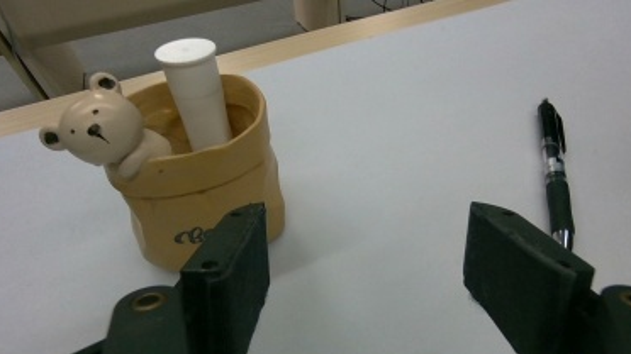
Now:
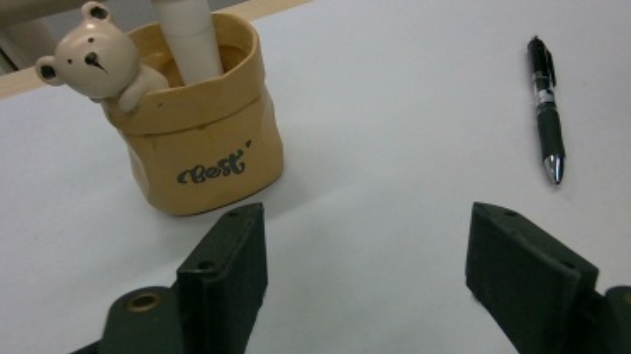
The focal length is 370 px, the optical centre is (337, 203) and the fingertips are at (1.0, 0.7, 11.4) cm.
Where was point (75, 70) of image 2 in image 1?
[77, 139]
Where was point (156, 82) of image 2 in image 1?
[159, 148]
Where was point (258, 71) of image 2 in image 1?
[263, 138]
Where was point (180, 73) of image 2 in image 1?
[186, 132]
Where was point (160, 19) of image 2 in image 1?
[169, 80]
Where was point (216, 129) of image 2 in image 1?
[217, 194]
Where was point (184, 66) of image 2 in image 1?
[190, 128]
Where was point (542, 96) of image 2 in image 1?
[551, 164]
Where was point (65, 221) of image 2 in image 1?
[60, 268]
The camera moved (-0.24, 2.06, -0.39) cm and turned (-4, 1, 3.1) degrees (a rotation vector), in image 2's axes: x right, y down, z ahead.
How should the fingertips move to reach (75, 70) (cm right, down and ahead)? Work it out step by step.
Same point in image 1: (77, 139)
Lens distortion: small
Without the rotation = (77, 139) rotated by (4, -1, -3.1) degrees = (60, 126)
Shift in y = 126 - 70 = 56 px
Pixels from centre = 126 - 203 = -77 px
Depth = (focal length * move down - pixels from centre * move ahead) / shift = (370 * 2.06 - (-77) * (-0.39)) / 56 = (762.2 - 30.03) / 56 = 732.17 / 56 = 13.1 cm
Right of the camera: about -9.4 cm
Down from the camera: about -4.8 cm
From the fingertips = (right, down, depth) - fingertips = (-9.4, -4.8, 13.1) - (1.0, 0.7, 11.4) = (-10.4, -5.5, 1.7) cm
Between the fingers? no
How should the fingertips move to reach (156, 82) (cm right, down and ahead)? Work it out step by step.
Same point in image 1: (159, 148)
Lens distortion: small
Without the rotation = (159, 148) rotated by (4, -1, -3.1) degrees = (145, 131)
Shift in y = 131 - 82 = 49 px
Pixels from centre = 131 - 203 = -72 px
Depth = (focal length * move down - pixels from centre * move ahead) / shift = (370 * 2.06 - (-72) * (-0.39)) / 49 = (762.2 - 28.08) / 49 = 734.12 / 49 = 15.0 cm
Right of the camera = (x - centre x) * depth / focal length = (156 - 337) * 15.0 / 370 = -7.3 cm
Down from the camera = (y - centre y) * depth / focal length = (82 - 203) * 15.0 / 370 = -4.9 cm
From the fingertips = (right, down, depth) - fingertips = (-7.3, -4.9, 15.0) - (1.0, 0.7, 11.4) = (-8.3, -5.6, 3.6) cm
Between the fingers? no
